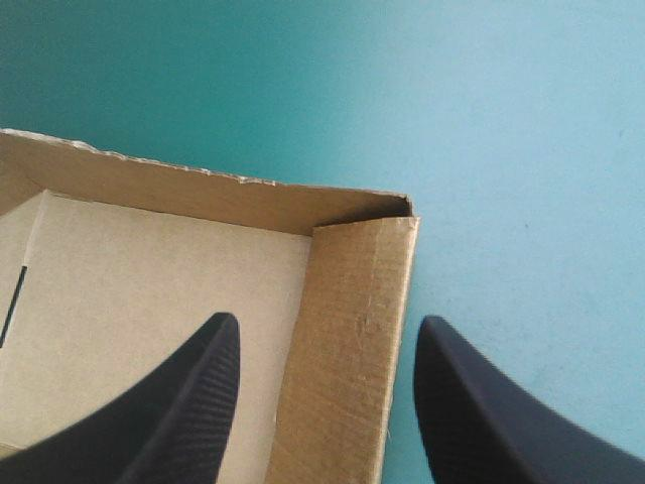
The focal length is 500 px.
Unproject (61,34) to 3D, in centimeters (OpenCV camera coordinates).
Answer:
(-21.1, -15.0, 40.9)

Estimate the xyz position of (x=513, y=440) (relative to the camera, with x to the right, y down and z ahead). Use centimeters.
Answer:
(2.7, 3.1, 7.0)

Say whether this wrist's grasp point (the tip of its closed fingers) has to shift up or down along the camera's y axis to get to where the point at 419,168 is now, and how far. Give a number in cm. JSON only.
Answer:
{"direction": "up", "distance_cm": 6.6}

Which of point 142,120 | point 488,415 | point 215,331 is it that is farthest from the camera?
point 142,120

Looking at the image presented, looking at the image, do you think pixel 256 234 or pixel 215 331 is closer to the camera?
pixel 215 331

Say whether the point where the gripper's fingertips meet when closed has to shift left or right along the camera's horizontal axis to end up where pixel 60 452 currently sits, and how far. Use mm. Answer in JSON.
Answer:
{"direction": "left", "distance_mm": 35}

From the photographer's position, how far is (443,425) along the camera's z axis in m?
0.097

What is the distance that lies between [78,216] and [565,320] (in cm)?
33.3

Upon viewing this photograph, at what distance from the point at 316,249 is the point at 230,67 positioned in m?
0.164

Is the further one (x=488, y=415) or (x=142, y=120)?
(x=142, y=120)

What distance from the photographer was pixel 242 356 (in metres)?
0.325

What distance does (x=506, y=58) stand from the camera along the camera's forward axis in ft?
1.152

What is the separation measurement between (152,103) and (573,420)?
35.8 cm

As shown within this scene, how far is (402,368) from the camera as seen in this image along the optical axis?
31.6 cm

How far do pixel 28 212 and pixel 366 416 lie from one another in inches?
11.03

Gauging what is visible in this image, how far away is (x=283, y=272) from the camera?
33.4 centimetres

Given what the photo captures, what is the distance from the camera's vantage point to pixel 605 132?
0.330 metres

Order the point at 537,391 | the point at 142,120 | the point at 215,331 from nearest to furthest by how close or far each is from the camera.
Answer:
the point at 215,331 → the point at 537,391 → the point at 142,120

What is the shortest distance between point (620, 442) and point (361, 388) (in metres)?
0.176

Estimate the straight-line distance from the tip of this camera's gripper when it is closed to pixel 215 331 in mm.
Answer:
30

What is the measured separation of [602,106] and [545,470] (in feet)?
1.089

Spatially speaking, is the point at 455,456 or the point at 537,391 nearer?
the point at 455,456

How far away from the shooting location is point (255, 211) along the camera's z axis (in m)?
0.300

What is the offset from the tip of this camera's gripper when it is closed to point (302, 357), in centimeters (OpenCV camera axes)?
(-1.3, 5.1, 17.6)

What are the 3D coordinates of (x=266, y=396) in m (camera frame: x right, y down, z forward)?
(-0.035, 0.113, 0.318)

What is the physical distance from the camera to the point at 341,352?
25.3cm

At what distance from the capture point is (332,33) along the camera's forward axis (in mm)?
375
